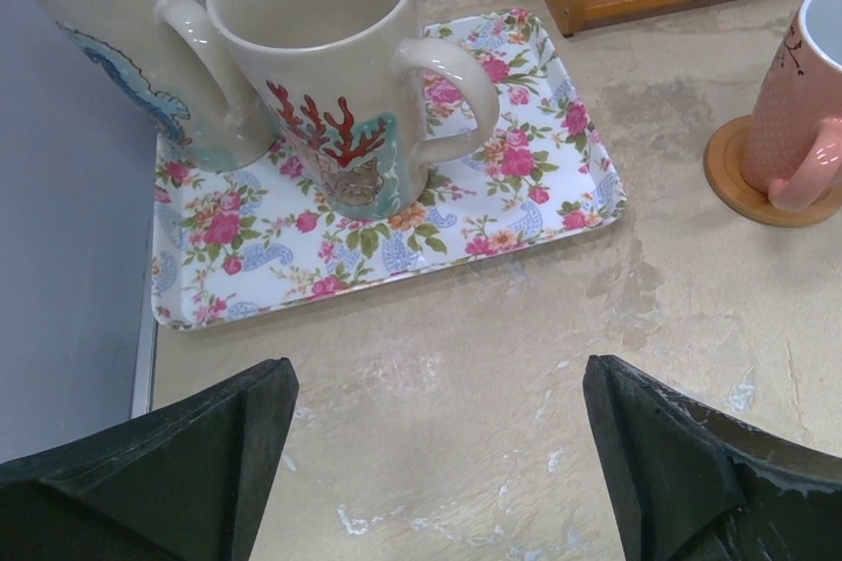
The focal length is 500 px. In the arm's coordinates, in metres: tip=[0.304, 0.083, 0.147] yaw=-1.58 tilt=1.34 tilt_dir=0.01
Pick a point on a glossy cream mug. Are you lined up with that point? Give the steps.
Glossy cream mug: at (330, 55)
Where the gripper would land, going straight down: (469, 454)
Offset right in the picture ~ -0.047 m
Offset up in the picture ~ 0.132 m
Picture right, in the arm's axes = (cos(yaw), sin(yaw)) = (cos(-1.58), sin(-1.58)) = (-0.009, -1.000)
Picture up, in the arm's axes = (-sin(yaw), cos(yaw)) = (1.000, -0.009)
Move = offset right * picture right + offset up * picture up = -0.047 * (-0.009, -1.000) + 0.132 * (1.000, -0.009) = (0.132, 0.046) m
New position = tip + move = (0.304, 0.083) + (0.132, 0.046) = (0.436, 0.129) m
Distance to move = sqrt(0.132**2 + 0.046**2) = 0.140 m
Lined up (within 0.02 m)? 0.140 >= 0.02, so no
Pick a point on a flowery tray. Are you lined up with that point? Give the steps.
Flowery tray: at (257, 251)
Where the gripper would land, going straight down: (469, 454)
Offset right in the picture ~ -0.136 m
Offset up in the picture ~ 0.126 m
Picture right, in the arm's axes = (cos(yaw), sin(yaw)) = (cos(-1.58), sin(-1.58)) = (-0.009, -1.000)
Picture up, in the arm's axes = (-sin(yaw), cos(yaw)) = (1.000, -0.009)
Move = offset right * picture right + offset up * picture up = -0.136 * (-0.009, -1.000) + 0.126 * (1.000, -0.009) = (0.127, 0.135) m
New position = tip + move = (0.304, 0.083) + (0.127, 0.135) = (0.431, 0.218) m
Distance to move = sqrt(0.127**2 + 0.135**2) = 0.185 m
Lined up (within 0.02 m)? 0.185 >= 0.02, so no
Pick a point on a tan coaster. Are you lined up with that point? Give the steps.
Tan coaster: at (746, 201)
Where the gripper would land, going straight down: (469, 454)
Offset right in the picture ~ 0.177 m
Offset up in the picture ~ 0.150 m
Picture right, in the arm's axes = (cos(yaw), sin(yaw)) = (cos(-1.58), sin(-1.58)) = (-0.009, -1.000)
Picture up, in the arm's axes = (-sin(yaw), cos(yaw)) = (1.000, -0.009)
Move = offset right * picture right + offset up * picture up = 0.177 * (-0.009, -1.000) + 0.150 * (1.000, -0.009) = (0.148, -0.178) m
New position = tip + move = (0.304, 0.083) + (0.148, -0.178) = (0.452, -0.095) m
Distance to move = sqrt(0.148**2 + (-0.178)**2) = 0.231 m
Lined up (within 0.02 m)? 0.231 >= 0.02, so no
